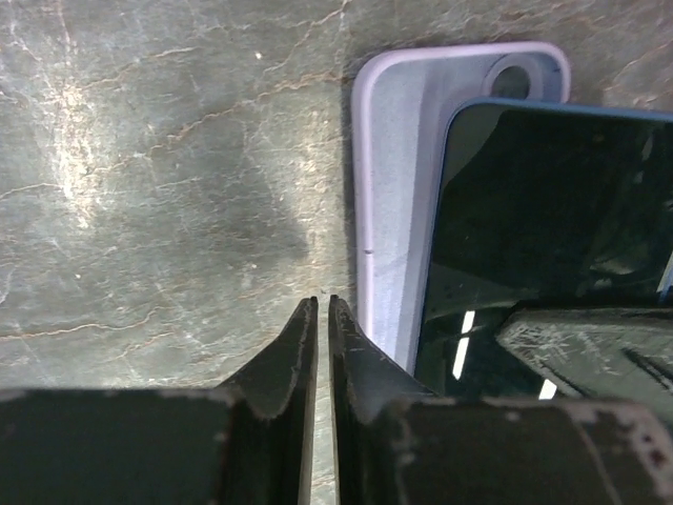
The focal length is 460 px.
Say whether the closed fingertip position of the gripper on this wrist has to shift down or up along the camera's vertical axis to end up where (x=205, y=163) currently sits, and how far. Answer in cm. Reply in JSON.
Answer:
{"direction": "up", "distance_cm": 4.8}

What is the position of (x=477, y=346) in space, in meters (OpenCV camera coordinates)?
(0.053, 0.035, 0.171)

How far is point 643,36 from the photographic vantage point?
170 millimetres

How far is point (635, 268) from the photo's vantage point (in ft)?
0.439

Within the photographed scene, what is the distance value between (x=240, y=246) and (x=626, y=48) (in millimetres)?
161

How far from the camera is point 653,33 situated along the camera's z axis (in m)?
0.171

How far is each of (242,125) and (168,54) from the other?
2.9 cm

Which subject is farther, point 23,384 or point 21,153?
point 23,384

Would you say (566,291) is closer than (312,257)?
Yes

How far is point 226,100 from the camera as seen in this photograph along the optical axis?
139 millimetres

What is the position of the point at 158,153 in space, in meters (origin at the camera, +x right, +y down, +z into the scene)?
(-0.055, -0.031, 0.140)

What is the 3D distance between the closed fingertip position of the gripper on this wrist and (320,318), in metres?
0.029

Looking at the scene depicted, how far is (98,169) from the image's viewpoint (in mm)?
137

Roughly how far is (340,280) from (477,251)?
0.053 meters

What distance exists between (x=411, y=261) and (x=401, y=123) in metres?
0.053

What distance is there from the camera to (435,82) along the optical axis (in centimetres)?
15.2

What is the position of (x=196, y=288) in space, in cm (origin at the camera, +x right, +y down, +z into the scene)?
(-5.1, 1.3, 16.2)

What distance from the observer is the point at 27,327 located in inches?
5.93

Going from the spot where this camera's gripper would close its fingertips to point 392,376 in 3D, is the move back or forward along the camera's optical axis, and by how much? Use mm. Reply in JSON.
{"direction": "back", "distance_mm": 65}

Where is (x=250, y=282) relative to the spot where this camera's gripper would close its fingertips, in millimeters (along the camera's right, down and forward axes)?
(-27, -8, 18)

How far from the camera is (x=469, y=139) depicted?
0.145 metres

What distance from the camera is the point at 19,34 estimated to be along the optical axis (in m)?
0.118

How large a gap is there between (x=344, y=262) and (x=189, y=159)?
0.067 m

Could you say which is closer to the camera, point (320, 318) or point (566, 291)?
point (566, 291)
